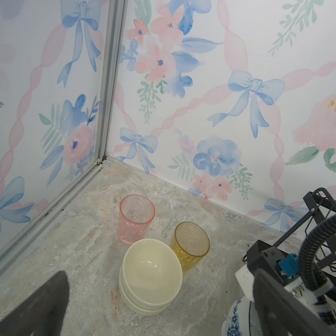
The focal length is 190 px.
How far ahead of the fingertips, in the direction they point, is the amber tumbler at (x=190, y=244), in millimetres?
244 millimetres.
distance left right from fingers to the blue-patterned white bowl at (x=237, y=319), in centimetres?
9.7 centimetres right, more or less.
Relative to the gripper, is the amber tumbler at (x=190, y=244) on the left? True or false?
False
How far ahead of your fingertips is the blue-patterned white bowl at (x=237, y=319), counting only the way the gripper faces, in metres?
Approx. 0.071 metres.
